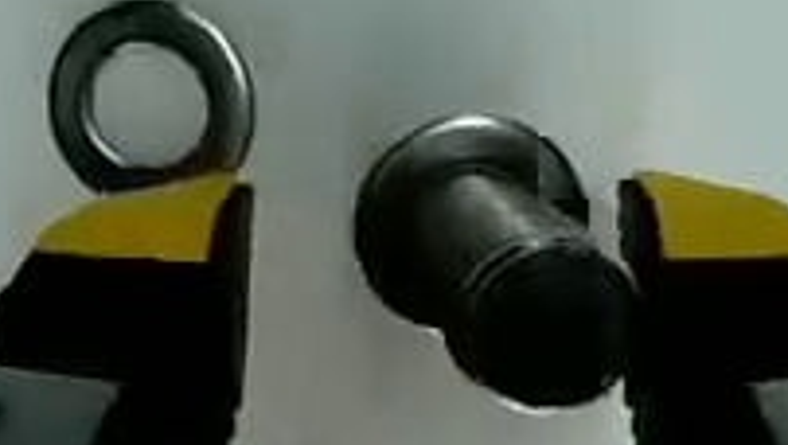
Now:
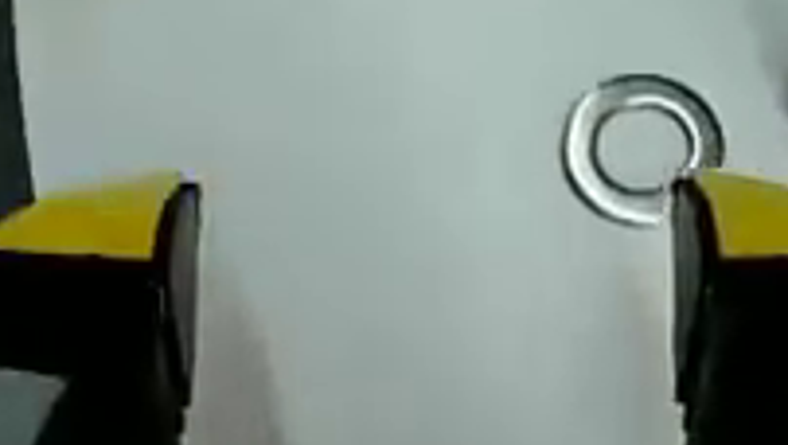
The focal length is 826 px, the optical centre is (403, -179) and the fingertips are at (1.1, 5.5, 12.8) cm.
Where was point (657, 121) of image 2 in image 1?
[179, 73]
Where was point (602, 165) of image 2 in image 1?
[93, 110]
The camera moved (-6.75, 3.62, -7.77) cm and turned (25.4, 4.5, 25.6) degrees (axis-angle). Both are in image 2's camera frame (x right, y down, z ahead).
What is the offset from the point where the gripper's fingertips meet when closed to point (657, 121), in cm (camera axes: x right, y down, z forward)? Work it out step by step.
Same point in image 1: (179, 73)
Lens distortion: noticeable, but triangulation still works here
Without the rotation = (179, 73) rotated by (-25.4, -4.5, -25.6) degrees = (303, 705)
Shift in y = 705 - 121 = 584 px
Pixels from centre = 705 - (-179) = 884 px
Depth = (focal length * move down - pixels from centre * move ahead) / shift = (826 * 3.62 - 884 * (-7.77)) / 584 = (2990.12 - (-6868.68)) / 584 = 9858.8 / 584 = 16.9 cm
Right of the camera ≈ 5.7 cm
Down from the camera ≈ 6.7 cm
Offset = (right, down, depth) - fingertips = (5.7, 6.7, 16.9) - (1.1, 5.5, 12.8) = (4.6, 1.2, 4.1) cm
Between the fingers? no
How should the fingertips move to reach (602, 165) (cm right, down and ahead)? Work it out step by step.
Same point in image 1: (93, 110)
Lens distortion: noticeable, but triangulation still works here
Without the rotation = (93, 110) rotated by (-25.4, -4.5, -25.6) degrees = (210, 842)
Shift in y = 842 - 165 = 677 px
Pixels from centre = 842 - (-179) = 1021 px
Depth = (focal length * move down - pixels from centre * move ahead) / shift = (826 * 3.62 - 1021 * (-7.77)) / 677 = (2990.12 - (-7933.17)) / 677 = 10923.29 / 677 = 16.1 cm
Right of the camera ≈ 4.2 cm
Down from the camera ≈ 7.3 cm
Offset = (right, down, depth) - fingertips = (4.2, 7.3, 16.1) - (1.1, 5.5, 12.8) = (3.1, 1.8, 3.3) cm
Between the fingers? no
